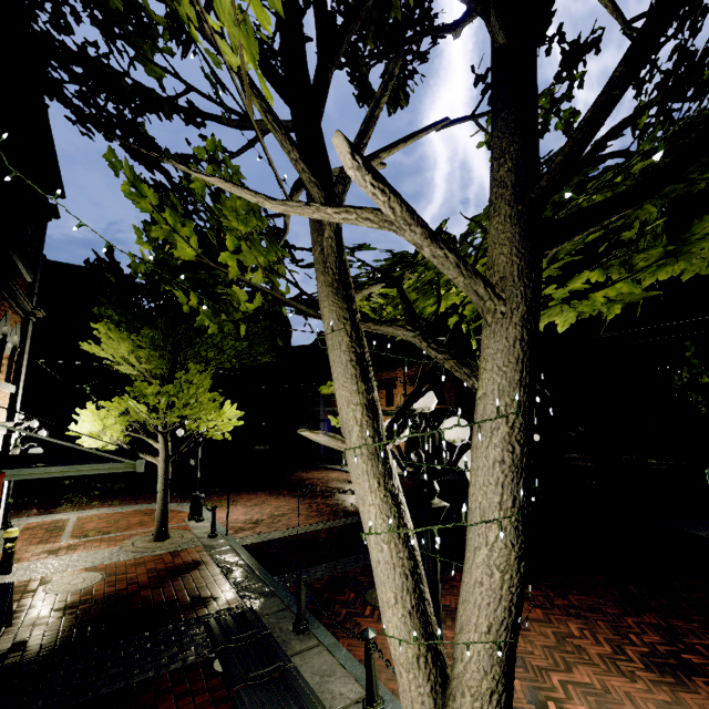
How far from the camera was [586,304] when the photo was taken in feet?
6.95

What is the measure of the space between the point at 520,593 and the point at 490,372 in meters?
1.23

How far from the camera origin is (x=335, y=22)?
4.98 metres

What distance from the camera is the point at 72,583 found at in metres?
7.49

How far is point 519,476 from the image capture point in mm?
2002

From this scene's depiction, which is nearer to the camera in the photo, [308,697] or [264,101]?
[264,101]

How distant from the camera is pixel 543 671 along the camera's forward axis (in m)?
5.02

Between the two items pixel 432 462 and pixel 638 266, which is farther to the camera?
pixel 432 462

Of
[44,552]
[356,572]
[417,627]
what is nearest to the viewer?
[417,627]

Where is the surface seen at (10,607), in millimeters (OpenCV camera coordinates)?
(-5803, 4270, 5980)

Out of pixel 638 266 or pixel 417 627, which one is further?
pixel 417 627

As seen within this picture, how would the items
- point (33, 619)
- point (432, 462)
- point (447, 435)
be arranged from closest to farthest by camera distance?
point (447, 435) → point (432, 462) → point (33, 619)

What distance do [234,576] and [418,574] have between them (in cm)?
715

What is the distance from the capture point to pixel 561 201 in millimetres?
3207

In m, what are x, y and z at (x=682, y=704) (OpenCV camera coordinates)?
(4.12, 4.39, 4.45)

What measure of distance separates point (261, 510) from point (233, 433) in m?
17.6

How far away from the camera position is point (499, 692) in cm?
192

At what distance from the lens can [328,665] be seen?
196 inches

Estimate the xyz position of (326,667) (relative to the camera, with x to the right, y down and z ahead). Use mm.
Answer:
(-394, 4362, 4941)

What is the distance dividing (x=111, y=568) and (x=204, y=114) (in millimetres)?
9751

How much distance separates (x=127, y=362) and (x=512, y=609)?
11.9 metres

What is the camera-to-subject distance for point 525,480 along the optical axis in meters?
2.01

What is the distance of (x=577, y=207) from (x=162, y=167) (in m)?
5.23
